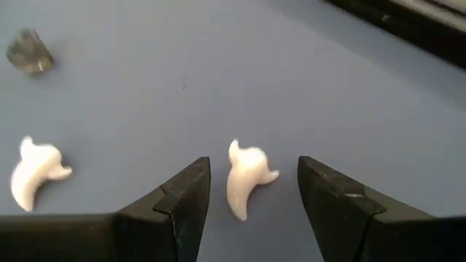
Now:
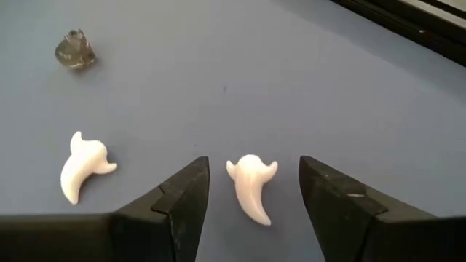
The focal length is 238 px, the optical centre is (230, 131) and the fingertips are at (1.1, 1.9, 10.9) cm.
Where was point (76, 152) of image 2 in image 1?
[27, 158]
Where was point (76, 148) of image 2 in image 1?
[26, 153]
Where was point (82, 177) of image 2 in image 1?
[36, 184]
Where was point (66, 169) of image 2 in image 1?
[17, 176]
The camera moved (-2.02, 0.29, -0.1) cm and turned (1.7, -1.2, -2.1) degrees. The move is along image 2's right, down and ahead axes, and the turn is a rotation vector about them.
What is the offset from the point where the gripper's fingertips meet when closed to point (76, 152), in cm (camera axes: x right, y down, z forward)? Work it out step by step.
Same point in image 1: (27, 158)
Lens distortion: small
Corrected for the turn = (27, 158) rotated by (-1.7, 1.2, 2.1) degrees = (34, 157)
Disparity in x = 34 - 76 = -42 px
Pixels from centre = 34 - 230 = -196 px
Depth = (focal length × move right - pixels from centre × move ahead) / disparity = (238 × (-2.02) - (-196) × (-0.1)) / (-42) = (-480.76 - 19.6) / (-42) = -500.36 / (-42) = 11.9 cm
Right of the camera = (x - centre x) × depth / focal length = (76 - 230) × 11.9 / 238 = -7.7 cm
Down from the camera = (y - centre y) × depth / focal length = (152 - 131) × 11.9 / 238 = 1.1 cm
From the fingertips = (right, down, depth) - fingertips = (-7.7, 1.1, 11.9) - (1.1, 1.9, 10.9) = (-8.8, -0.8, 1.0) cm
Between the fingers? no
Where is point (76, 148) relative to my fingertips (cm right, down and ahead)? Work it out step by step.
Same point in image 1: (26, 153)
Lens distortion: small
Corrected for the turn = (26, 153) rotated by (-1.7, 1.2, 2.1) degrees = (33, 152)
Disparity in x = 33 - 76 = -43 px
Pixels from centre = 33 - 230 = -197 px
Depth = (focal length × move right - pixels from centre × move ahead) / disparity = (238 × (-2.02) - (-197) × (-0.1)) / (-43) = (-480.76 - 19.7) / (-43) = -500.46 / (-43) = 11.6 cm
Right of the camera = (x - centre x) × depth / focal length = (76 - 230) × 11.6 / 238 = -7.5 cm
Down from the camera = (y - centre y) × depth / focal length = (148 - 131) × 11.6 / 238 = 0.8 cm
From the fingertips = (right, down, depth) - fingertips = (-7.5, 0.8, 11.6) - (1.1, 1.9, 10.9) = (-8.6, -1.1, 0.7) cm
Between the fingers? no
